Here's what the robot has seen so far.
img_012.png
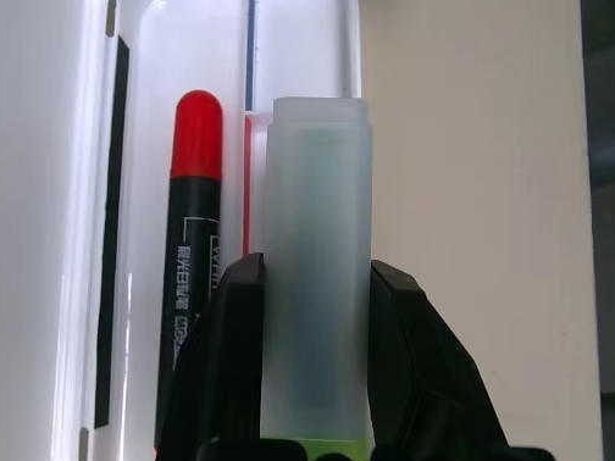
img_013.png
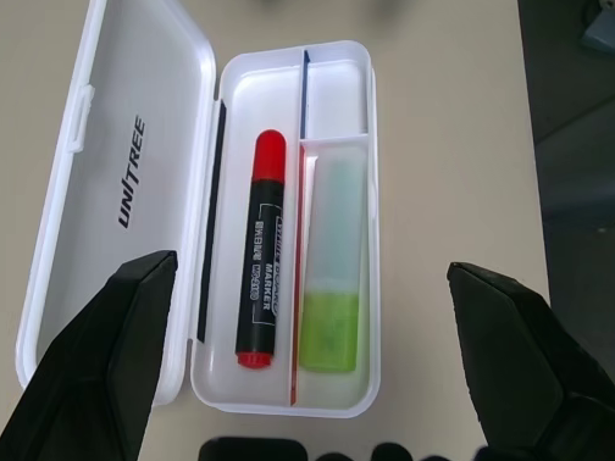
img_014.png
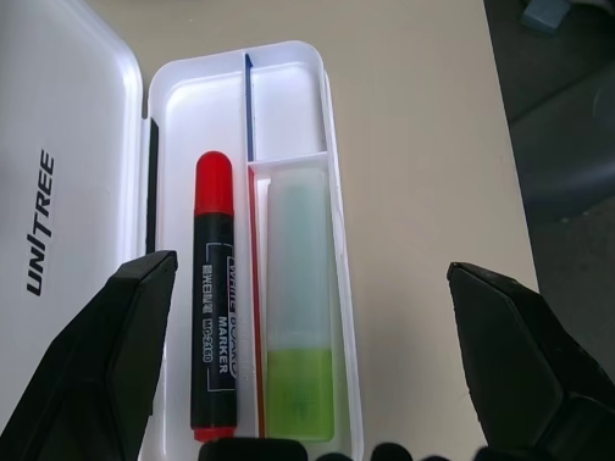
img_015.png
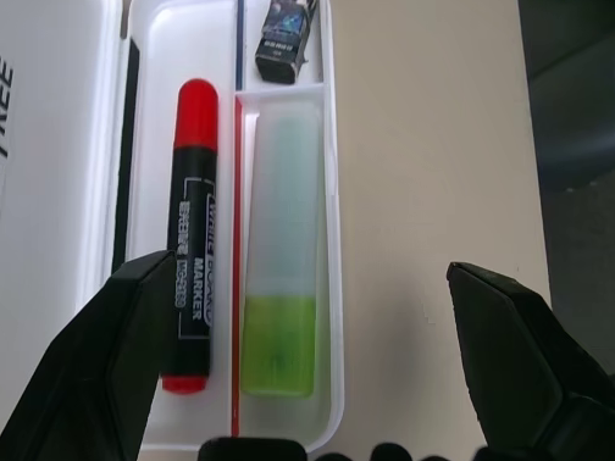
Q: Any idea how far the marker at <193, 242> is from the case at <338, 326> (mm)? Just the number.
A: 61
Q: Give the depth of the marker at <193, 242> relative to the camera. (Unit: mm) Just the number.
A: 175
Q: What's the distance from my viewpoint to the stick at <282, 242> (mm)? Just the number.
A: 180
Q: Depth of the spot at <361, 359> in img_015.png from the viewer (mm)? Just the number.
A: 173
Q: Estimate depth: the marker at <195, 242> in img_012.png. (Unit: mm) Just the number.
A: 152
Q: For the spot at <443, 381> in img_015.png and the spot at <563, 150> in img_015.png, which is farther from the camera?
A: spot at <563, 150> in img_015.png
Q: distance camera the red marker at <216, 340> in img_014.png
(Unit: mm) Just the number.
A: 186
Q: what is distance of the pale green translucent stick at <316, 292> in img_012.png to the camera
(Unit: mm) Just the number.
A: 103
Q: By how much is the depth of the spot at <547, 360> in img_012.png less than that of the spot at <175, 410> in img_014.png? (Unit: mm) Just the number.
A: 34
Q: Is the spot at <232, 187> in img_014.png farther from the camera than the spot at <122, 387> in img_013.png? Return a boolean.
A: true
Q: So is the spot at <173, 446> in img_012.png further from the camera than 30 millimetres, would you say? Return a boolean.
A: true
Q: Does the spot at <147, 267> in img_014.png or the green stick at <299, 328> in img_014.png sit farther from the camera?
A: green stick at <299, 328> in img_014.png
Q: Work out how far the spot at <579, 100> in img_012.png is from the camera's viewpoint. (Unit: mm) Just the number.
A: 169
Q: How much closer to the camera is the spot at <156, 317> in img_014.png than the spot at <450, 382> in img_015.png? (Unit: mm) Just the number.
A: 63
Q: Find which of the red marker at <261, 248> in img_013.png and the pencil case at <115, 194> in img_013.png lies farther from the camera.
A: red marker
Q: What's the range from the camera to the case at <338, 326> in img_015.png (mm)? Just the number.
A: 174
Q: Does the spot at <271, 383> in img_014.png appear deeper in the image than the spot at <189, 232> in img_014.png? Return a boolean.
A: false
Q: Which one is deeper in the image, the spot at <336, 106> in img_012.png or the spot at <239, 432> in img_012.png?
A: spot at <336, 106> in img_012.png
